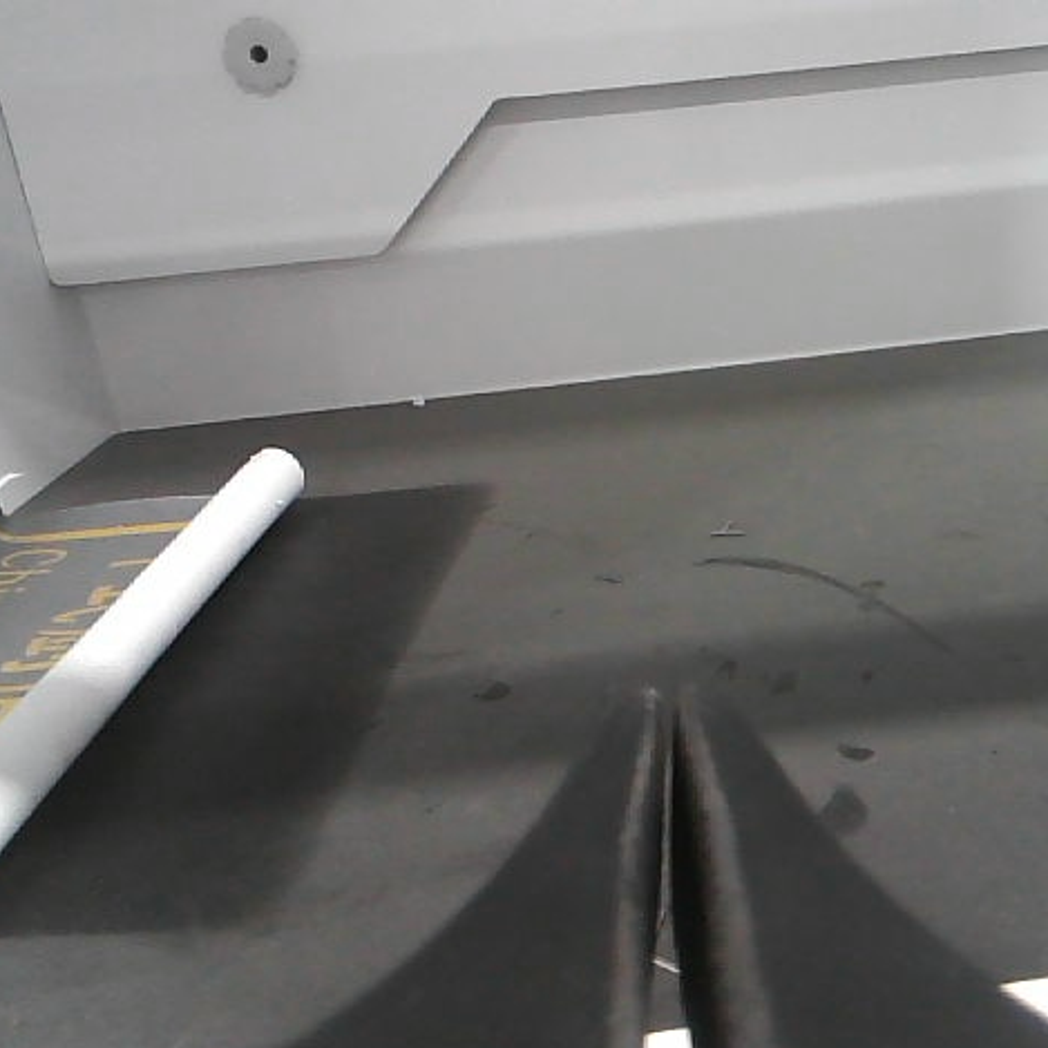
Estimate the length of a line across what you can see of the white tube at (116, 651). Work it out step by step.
True size ≈ 3.0 cm
Opposite edges: (90, 629), (143, 674)
Apparent size = √((143 - 90)² + (674 - 629)²) = 70 px
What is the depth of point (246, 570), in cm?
64.5
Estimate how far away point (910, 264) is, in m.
0.968
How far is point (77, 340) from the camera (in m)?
0.913
